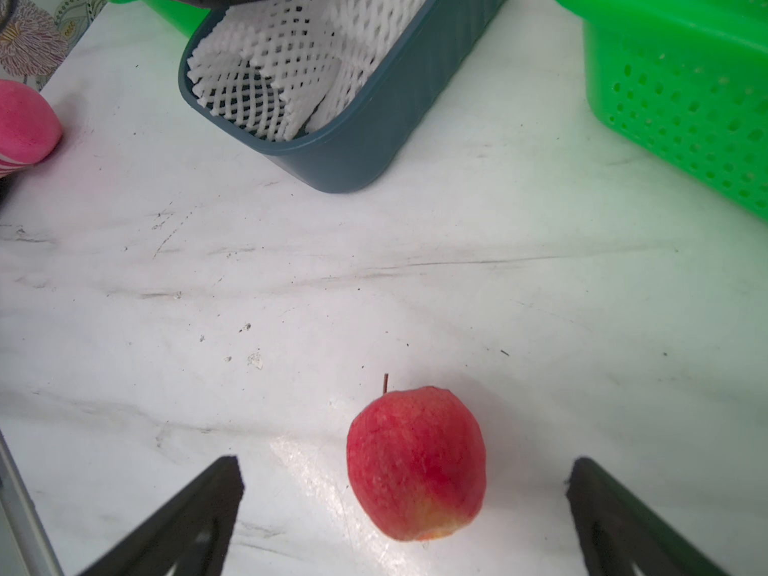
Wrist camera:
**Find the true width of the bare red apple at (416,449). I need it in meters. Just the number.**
0.055

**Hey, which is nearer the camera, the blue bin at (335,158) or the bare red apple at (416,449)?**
bare red apple

